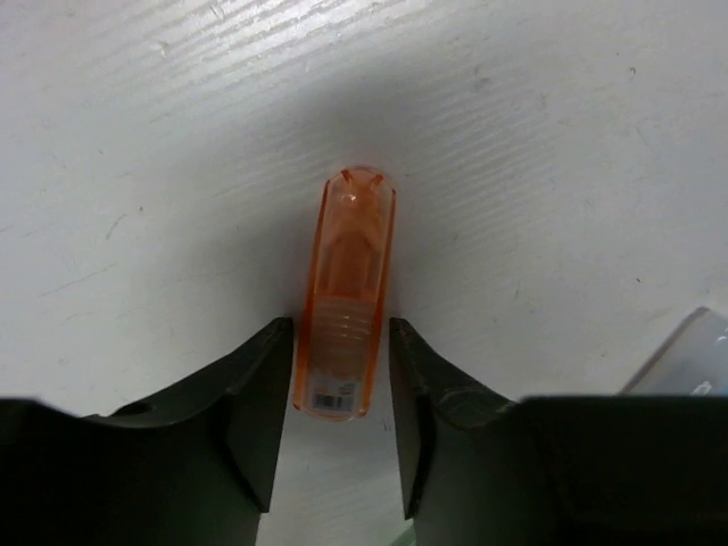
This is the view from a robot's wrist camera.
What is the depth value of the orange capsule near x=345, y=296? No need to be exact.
It's 13 centimeters away.

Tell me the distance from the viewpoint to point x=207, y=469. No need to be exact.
7 centimeters from the camera.

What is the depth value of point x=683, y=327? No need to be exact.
About 15 centimeters.

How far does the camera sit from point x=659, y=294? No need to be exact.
Around 15 centimeters.

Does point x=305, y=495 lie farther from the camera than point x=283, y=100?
Yes

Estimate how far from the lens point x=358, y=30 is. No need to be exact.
Point x=358, y=30 sits about 11 centimeters away.

